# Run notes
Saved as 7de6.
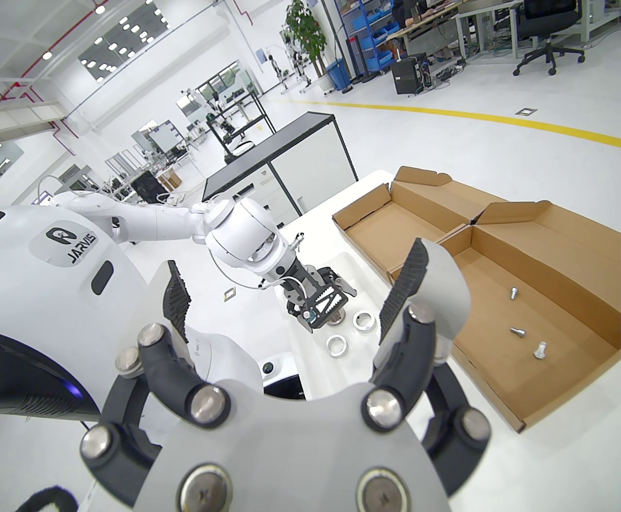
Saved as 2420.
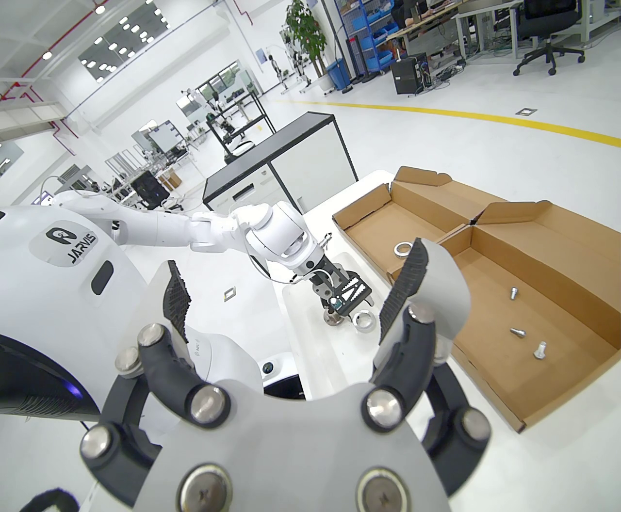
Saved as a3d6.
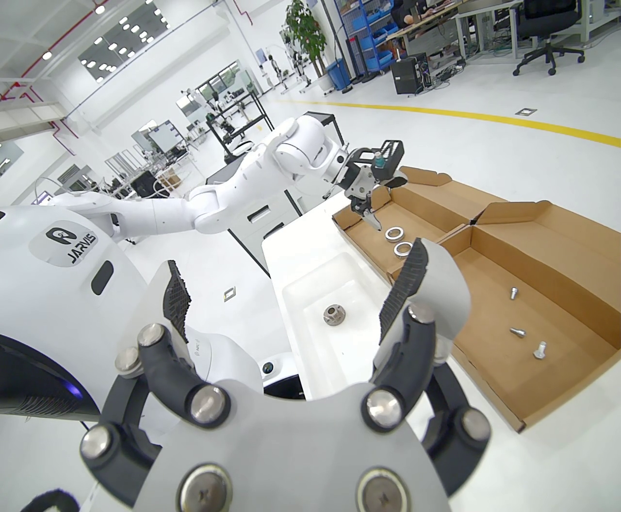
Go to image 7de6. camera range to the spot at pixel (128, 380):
0.069 meters
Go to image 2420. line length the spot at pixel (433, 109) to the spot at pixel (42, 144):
7.858 meters
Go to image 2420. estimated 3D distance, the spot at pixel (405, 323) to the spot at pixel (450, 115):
3.179 meters
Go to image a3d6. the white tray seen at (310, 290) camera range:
0.636 meters
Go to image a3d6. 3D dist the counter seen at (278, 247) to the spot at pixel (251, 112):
4.119 meters
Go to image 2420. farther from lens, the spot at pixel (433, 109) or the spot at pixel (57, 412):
The spot at pixel (433, 109)
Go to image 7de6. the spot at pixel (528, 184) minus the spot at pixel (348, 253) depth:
0.684 meters
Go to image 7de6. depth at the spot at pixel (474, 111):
2.235 meters
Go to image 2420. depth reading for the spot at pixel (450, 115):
2.405 meters
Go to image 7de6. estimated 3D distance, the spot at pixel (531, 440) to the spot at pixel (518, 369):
0.100 meters
